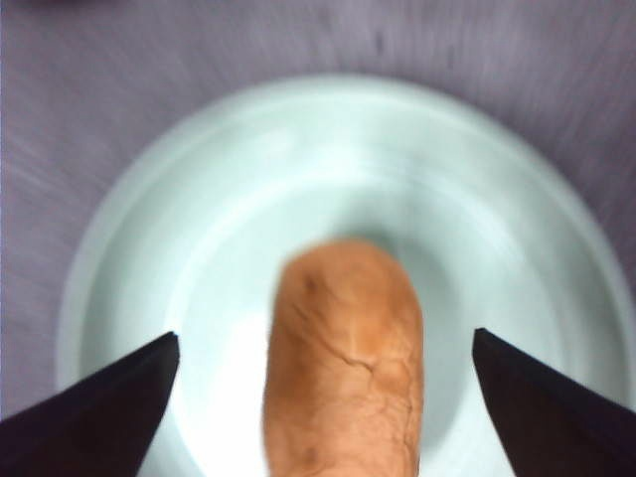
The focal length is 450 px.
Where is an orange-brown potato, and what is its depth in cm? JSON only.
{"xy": [345, 387], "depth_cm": 12.2}
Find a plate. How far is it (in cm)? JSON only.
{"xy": [288, 166], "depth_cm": 17.0}
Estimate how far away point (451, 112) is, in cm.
14.9
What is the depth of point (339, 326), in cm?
12.6
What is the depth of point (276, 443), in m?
0.13
